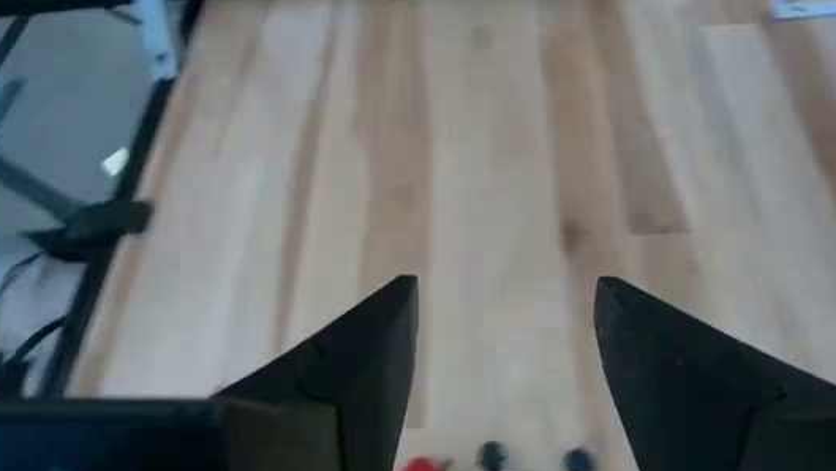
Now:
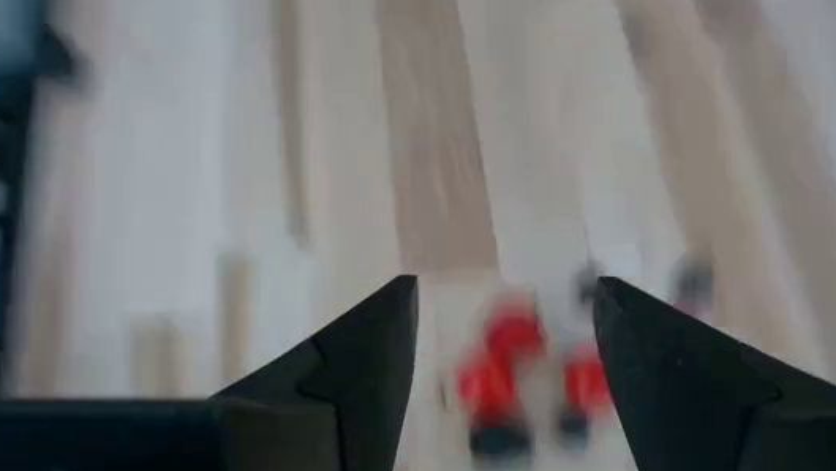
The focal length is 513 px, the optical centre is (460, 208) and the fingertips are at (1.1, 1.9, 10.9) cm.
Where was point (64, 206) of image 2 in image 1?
[111, 324]
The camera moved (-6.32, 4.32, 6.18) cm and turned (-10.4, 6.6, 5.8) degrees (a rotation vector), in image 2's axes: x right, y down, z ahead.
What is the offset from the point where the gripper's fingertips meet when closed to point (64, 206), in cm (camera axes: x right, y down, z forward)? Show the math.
Match in image 1: (111, 324)
Lens distortion: small
With the camera's turn undone = (111, 324) rotated by (10.4, -6.6, -5.8) degrees = (40, 274)
Shift in y = 274 - 206 = 68 px
Pixels from centre = 274 - 208 = 66 px
Depth = (focal length * move down - pixels from centre * move ahead) / shift = (513 * 4.32 - 66 * 6.18) / 68 = (2216.16 - 407.88) / 68 = 1808.28 / 68 = 26.6 cm
Right of the camera ≈ -20.9 cm
Down from the camera ≈ -0.1 cm
From the fingertips = (right, down, depth) - fingertips = (-20.9, -0.1, 26.6) - (1.1, 1.9, 10.9) = (-22.0, -2.0, 15.7) cm
Would the fingertips close on that exact spot? no
